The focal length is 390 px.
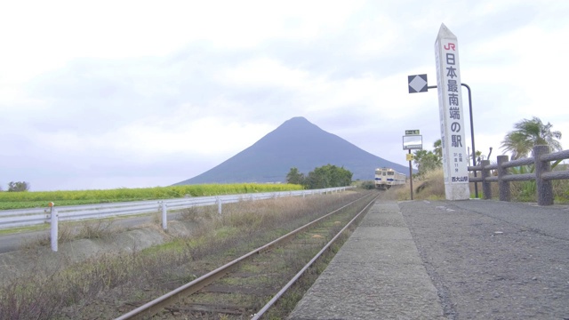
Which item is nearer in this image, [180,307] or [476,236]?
[180,307]

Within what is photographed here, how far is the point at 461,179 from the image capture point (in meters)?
16.4

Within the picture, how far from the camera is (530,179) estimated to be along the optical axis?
11070mm

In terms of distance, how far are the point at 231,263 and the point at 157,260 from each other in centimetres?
140

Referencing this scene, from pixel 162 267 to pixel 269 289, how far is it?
2.11 meters

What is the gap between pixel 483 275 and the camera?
16.1 ft

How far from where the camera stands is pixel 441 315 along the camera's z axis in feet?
11.9

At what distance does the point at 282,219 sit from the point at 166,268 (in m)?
8.18

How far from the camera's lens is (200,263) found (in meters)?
6.83

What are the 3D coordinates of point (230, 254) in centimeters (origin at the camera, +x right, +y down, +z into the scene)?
(-105, 185, 771)

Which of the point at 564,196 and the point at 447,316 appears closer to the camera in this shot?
the point at 447,316

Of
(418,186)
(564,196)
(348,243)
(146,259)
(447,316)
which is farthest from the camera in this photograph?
(418,186)

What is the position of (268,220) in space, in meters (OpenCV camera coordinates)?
(-0.56, 2.06, 13.31)

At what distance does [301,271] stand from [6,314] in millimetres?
3401

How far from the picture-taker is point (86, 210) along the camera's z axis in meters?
8.76

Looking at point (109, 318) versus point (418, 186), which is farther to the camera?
point (418, 186)

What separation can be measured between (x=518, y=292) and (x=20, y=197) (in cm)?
5192

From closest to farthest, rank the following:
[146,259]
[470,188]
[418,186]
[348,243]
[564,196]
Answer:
[146,259] < [348,243] < [564,196] < [470,188] < [418,186]

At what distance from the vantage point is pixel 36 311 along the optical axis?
13.0 ft

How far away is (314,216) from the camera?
1552cm

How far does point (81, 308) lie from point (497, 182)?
48.5 feet

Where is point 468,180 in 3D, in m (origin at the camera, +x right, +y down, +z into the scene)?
(7.64, 0.83, 16.41)

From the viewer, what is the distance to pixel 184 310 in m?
4.28
